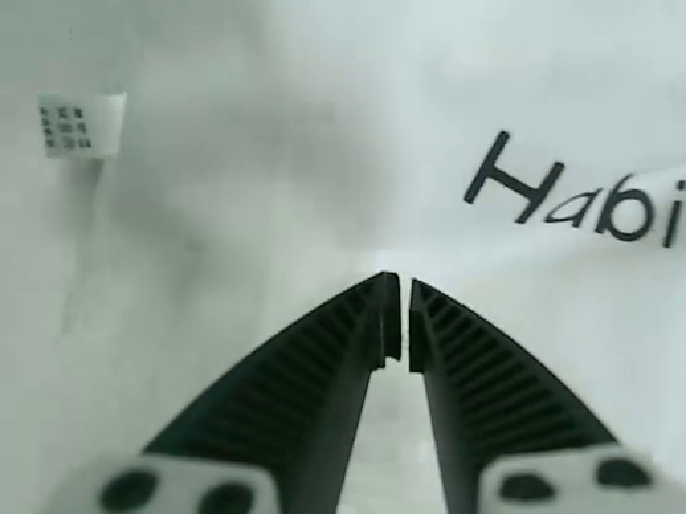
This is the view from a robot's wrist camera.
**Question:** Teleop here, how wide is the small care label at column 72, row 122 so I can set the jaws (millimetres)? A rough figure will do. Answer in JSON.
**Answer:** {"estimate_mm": 21}

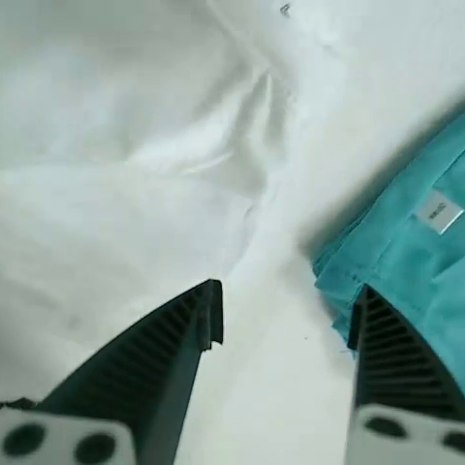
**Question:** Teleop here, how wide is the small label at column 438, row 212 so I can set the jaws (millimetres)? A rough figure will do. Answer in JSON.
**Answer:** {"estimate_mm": 15}

